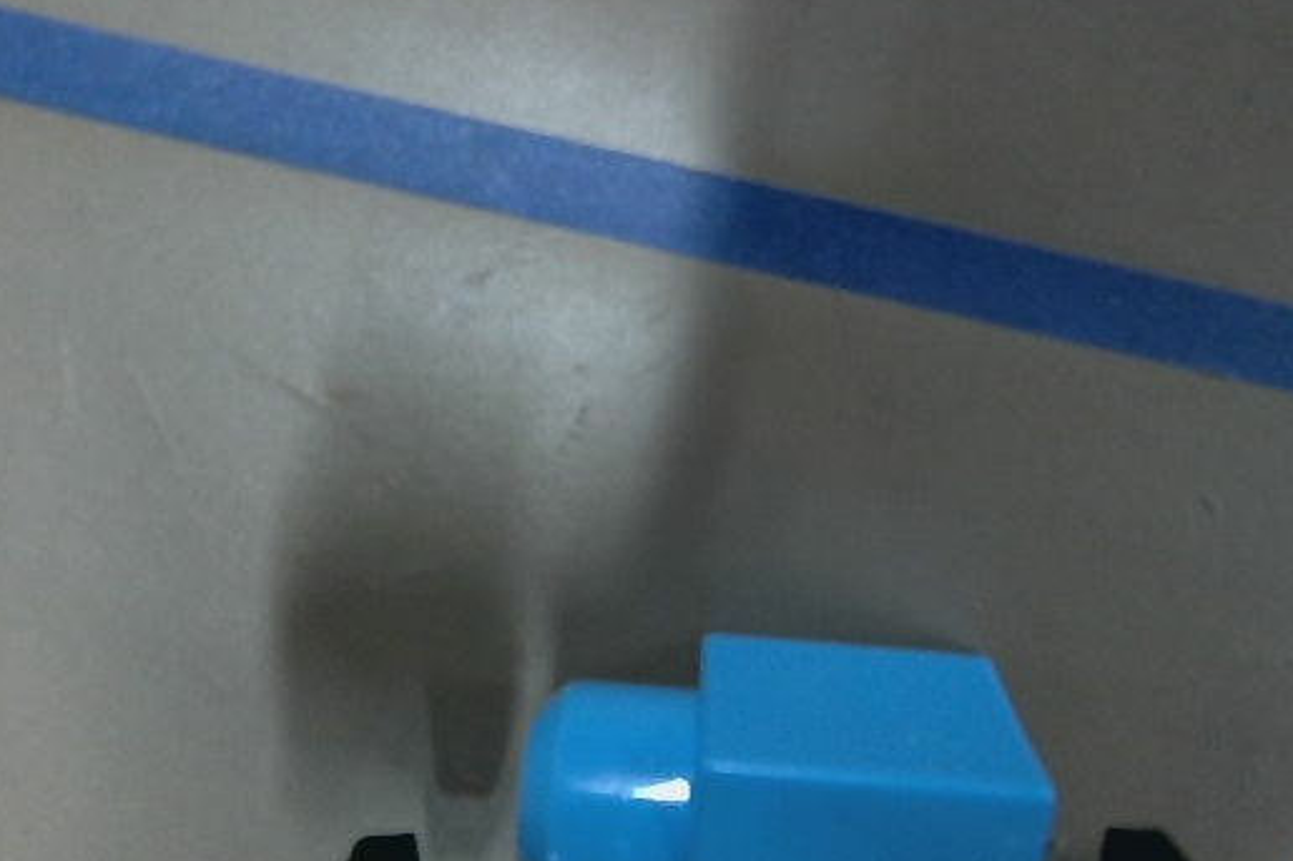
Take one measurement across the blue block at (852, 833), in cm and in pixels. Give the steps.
Real size ≈ 5.8 cm
Opposite edges: (520, 833), (1048, 833)
Size in the image = 1048 − 520 = 528 px
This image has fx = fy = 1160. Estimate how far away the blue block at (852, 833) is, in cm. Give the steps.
Distance from the camera = focal length × real size / size in the image = 1160 × 5.8 / 528 = 12.7 cm
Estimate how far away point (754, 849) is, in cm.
12.6
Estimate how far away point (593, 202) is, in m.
0.137
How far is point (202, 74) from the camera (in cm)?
13.4
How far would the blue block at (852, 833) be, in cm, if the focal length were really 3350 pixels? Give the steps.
Distance from the camera = focal length × real size / size in the image = 3350 × 5.8 / 528 = 36.8 cm
